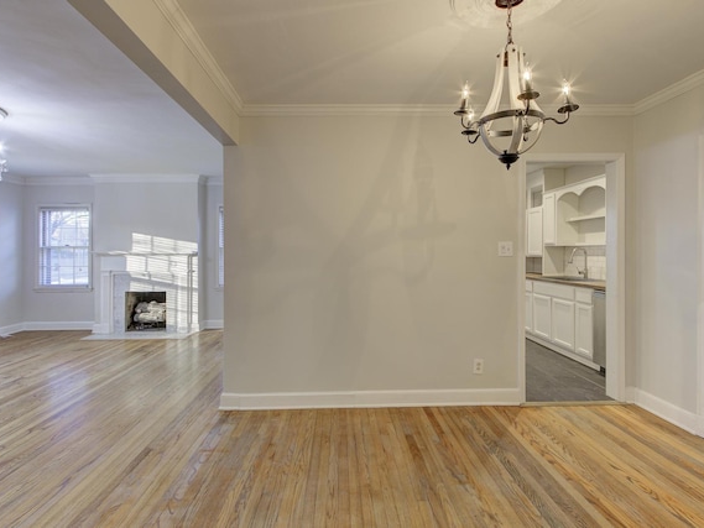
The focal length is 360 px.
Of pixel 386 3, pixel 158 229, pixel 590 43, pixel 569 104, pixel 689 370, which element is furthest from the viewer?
pixel 158 229

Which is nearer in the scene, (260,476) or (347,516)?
(347,516)

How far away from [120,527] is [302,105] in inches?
113

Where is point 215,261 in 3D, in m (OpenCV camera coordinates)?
(-2.31, -0.04, 6.18)

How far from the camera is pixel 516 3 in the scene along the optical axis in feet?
5.59

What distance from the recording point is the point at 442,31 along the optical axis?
196 cm

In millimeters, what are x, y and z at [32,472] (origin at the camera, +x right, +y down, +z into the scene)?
(-1872, 1227, 2148)

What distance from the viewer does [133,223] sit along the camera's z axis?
19.3ft

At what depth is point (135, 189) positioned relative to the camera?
586 cm

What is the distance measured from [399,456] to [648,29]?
283 centimetres

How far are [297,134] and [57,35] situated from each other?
1.55 meters

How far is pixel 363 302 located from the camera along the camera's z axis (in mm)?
2985

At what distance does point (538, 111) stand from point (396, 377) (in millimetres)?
2232

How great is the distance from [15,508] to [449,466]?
7.52 feet

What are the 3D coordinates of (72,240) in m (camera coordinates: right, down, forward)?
(-4.75, -0.40, 6.22)

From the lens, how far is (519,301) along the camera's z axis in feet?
9.76

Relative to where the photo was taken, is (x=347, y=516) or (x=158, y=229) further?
(x=158, y=229)

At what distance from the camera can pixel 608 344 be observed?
308 cm

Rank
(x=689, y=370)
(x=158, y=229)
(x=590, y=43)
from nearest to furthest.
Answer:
1. (x=590, y=43)
2. (x=689, y=370)
3. (x=158, y=229)

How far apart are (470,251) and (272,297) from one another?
1.68 meters

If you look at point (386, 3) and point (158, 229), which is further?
point (158, 229)

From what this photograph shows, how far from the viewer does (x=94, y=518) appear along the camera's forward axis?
5.79 ft

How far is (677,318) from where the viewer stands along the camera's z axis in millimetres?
2627
